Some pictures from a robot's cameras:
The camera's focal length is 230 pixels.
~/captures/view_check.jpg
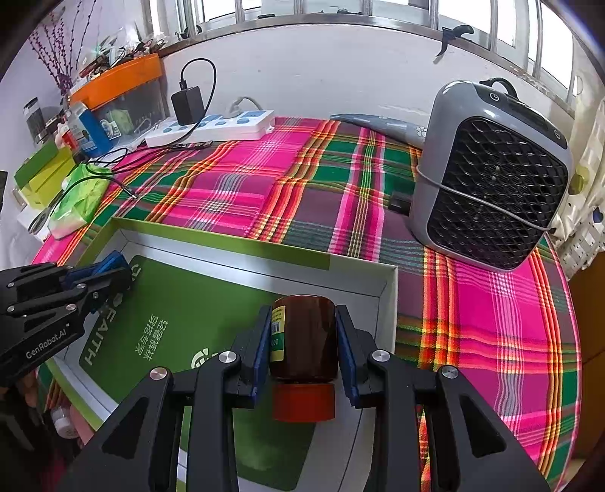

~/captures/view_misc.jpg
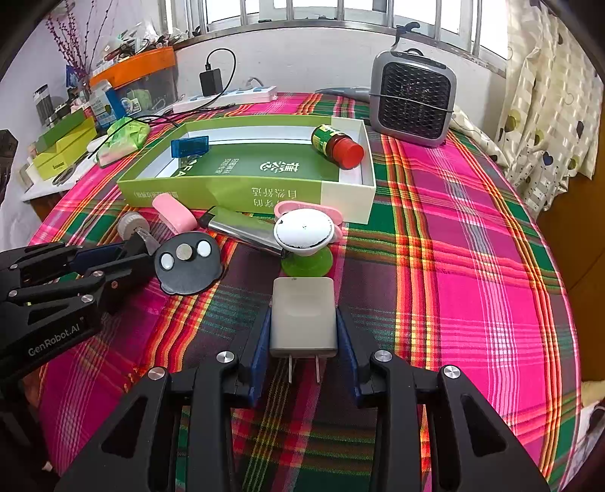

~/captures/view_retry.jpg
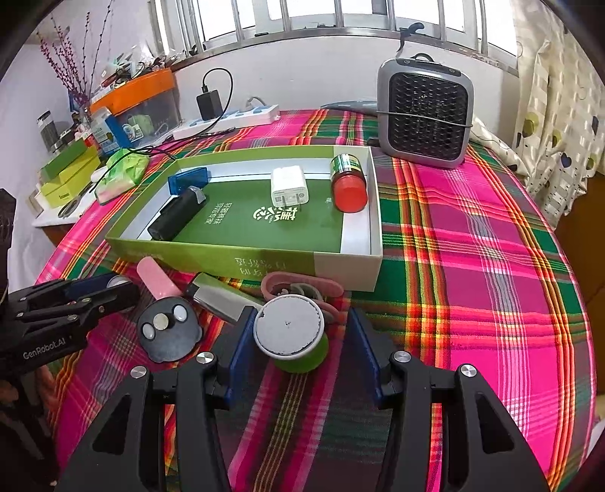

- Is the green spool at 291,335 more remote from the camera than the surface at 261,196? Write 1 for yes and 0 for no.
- 0
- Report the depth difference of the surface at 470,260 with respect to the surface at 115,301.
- 2.4 cm
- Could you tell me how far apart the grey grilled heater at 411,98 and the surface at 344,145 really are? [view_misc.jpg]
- 14.2 cm
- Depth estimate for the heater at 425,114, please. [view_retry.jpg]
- 19.6 cm
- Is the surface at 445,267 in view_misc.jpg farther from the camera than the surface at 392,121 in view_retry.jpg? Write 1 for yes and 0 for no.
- 0
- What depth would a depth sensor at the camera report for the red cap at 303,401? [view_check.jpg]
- 8.0 cm
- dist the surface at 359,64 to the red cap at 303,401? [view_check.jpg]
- 52.9 cm
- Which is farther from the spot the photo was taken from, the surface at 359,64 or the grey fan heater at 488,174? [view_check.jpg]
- The surface at 359,64
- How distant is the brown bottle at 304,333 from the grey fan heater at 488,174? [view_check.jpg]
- 13.6 cm
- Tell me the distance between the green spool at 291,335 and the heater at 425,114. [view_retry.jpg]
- 25.7 cm
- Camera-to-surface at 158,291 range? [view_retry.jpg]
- 13.8 cm
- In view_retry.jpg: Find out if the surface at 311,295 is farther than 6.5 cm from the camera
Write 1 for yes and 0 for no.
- 1
